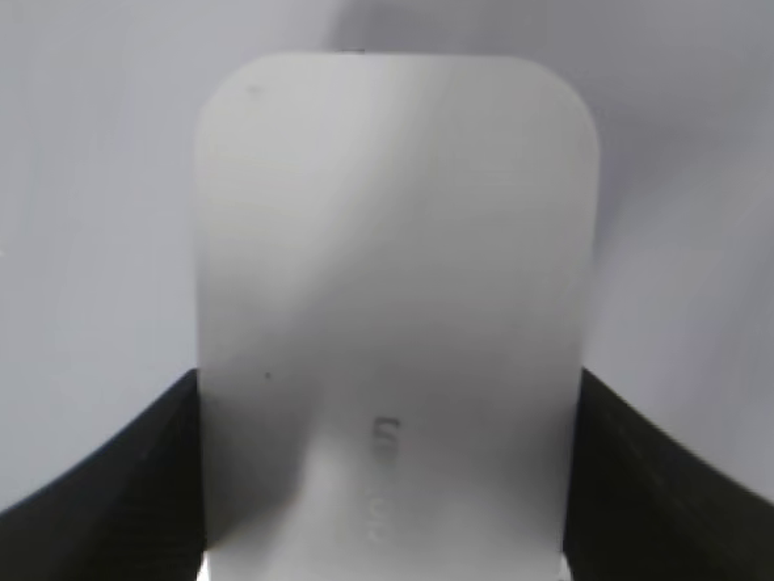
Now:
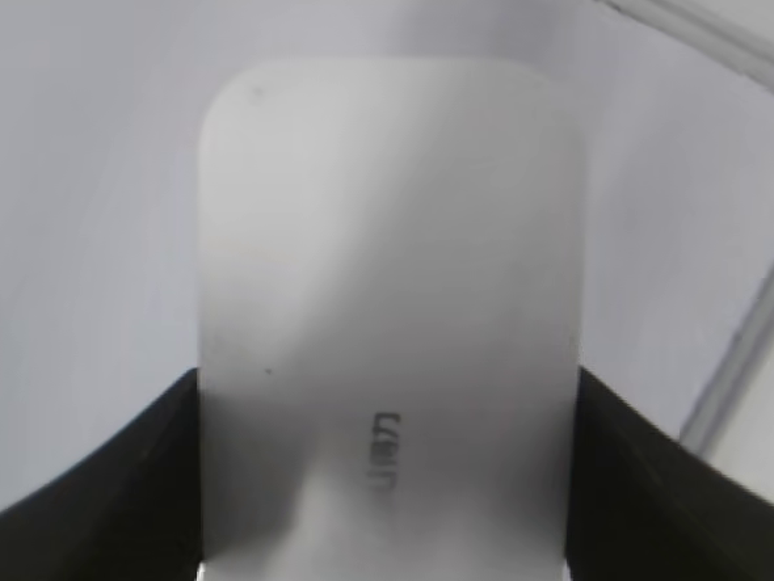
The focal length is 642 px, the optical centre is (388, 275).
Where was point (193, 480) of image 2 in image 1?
on the gripper
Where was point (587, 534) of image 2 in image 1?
on the gripper
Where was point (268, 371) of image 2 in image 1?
moved
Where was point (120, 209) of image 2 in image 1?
[44, 345]
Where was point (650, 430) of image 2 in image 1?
on the gripper
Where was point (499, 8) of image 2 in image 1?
out of view
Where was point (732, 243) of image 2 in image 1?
out of view
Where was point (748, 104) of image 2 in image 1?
out of view
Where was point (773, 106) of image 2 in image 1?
out of view
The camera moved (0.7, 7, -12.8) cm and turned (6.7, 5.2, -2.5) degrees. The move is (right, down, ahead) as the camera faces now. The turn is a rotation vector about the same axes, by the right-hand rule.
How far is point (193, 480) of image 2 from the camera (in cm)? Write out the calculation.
In image 1: it moves with the camera, so can't triangulate
Depth: about 10.1 cm
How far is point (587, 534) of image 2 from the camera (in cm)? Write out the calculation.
In image 1: it moves with the camera, so can't triangulate
Depth: about 10.0 cm
